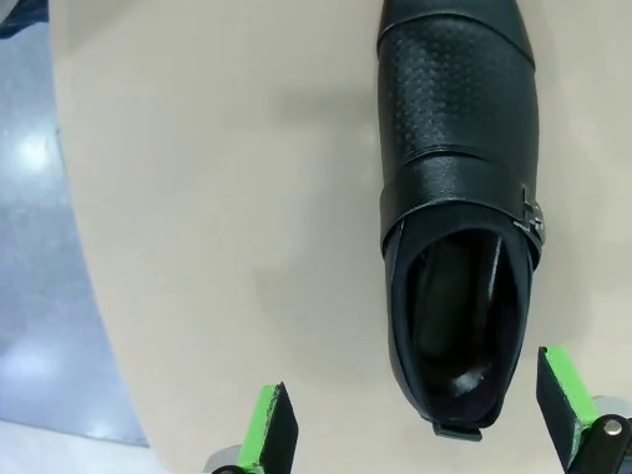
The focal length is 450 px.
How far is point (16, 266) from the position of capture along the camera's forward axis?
4.742ft

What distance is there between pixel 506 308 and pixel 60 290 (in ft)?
5.26

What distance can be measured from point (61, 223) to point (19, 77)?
1.721 ft

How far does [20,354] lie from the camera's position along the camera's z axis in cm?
159.1

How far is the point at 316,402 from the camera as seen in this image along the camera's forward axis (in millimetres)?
326

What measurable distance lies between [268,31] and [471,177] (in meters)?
0.15

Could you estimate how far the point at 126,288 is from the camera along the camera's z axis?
0.32 metres

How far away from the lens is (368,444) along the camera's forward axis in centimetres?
33.2

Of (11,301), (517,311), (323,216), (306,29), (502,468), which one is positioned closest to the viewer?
(517,311)

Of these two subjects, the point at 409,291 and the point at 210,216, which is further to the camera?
the point at 210,216

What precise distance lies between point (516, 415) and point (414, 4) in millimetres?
296

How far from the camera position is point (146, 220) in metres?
0.30

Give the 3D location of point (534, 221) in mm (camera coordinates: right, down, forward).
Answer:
(98, -8, 189)

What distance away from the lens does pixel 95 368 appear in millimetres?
1529

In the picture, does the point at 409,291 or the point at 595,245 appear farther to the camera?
the point at 595,245

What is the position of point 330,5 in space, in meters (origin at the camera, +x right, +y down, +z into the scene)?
(0.007, -0.137, 0.244)

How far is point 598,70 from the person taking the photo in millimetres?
229

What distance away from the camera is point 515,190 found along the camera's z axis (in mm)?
185

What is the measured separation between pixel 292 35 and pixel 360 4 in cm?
4.4

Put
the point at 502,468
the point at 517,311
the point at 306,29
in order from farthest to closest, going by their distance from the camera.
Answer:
1. the point at 502,468
2. the point at 306,29
3. the point at 517,311

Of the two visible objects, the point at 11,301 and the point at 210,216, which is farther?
the point at 11,301

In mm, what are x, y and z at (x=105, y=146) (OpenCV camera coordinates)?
(-147, -64, 289)

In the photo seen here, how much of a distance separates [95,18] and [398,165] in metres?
0.23
